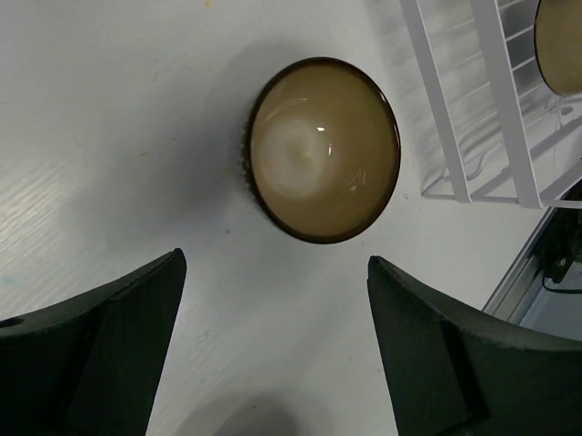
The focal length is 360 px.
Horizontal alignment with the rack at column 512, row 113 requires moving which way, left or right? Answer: Right
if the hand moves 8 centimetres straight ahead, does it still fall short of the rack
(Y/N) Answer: Y
